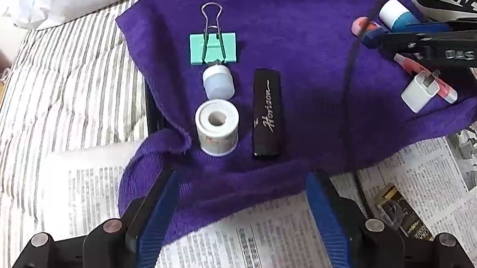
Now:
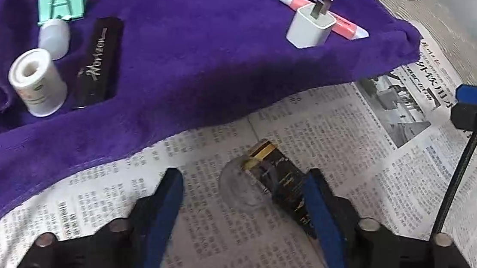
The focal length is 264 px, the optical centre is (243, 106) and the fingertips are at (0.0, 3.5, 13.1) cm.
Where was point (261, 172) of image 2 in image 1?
[389, 207]
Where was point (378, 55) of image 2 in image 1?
[464, 116]
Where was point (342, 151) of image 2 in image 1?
[434, 192]
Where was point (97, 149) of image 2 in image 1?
[280, 192]
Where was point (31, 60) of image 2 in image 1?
[215, 110]
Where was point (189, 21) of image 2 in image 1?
[329, 77]
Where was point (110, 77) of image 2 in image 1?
[282, 129]
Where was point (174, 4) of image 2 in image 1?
[312, 58]
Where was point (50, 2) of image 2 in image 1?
[202, 43]
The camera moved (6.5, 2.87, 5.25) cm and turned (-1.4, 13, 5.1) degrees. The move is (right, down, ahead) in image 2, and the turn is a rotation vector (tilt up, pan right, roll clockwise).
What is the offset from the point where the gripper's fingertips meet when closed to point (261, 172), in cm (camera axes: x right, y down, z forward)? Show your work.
Match in image 1: (389, 207)
Lens distortion: too large to triangulate
Depth by eye ≈ 13.5 cm
Right of the camera = (x − centre x) × depth ÷ focal length = (261 − 243) × 13.5 ÷ 264 = 0.9 cm
Down from the camera = (y − centre y) × depth ÷ focal length = (172 − 106) × 13.5 ÷ 264 = 3.4 cm
Offset = (right, down, depth) − fingertips = (0.9, 3.4, 13.5) − (0.0, 3.5, 13.1) = (0.9, -0.1, 0.4) cm
Between the fingers? yes
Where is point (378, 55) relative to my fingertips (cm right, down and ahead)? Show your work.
Match in image 1: (464, 116)
Lens distortion: too large to triangulate
Depth by eye ≈ 18.8 cm
Right of the camera ≈ 10.8 cm
Down from the camera ≈ -4.1 cm
Offset = (right, down, depth) − fingertips = (10.8, -4.1, 18.8) − (0.0, 3.5, 13.1) = (10.8, -7.6, 5.7) cm
Between the fingers? no
